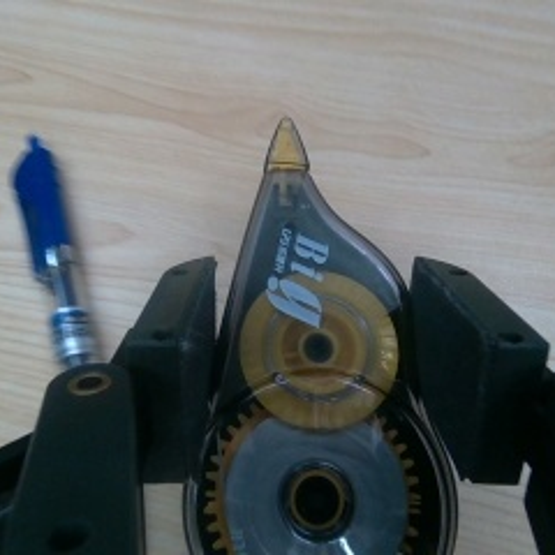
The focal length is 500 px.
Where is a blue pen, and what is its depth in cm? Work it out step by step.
Location: (38, 181)
Endpoints: (30, 257), (73, 247)
Apparent size = sqrt((73 - 30)^2 + (257 - 247)^2) = 44 px
Physical size: about 1.4 cm
Depth = focal length * physical size / apparent size = 500 * 1.4 / 44 = 15.9 cm
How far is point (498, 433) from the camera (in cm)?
7.4
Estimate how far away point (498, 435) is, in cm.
7.4
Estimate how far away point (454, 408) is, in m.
0.080
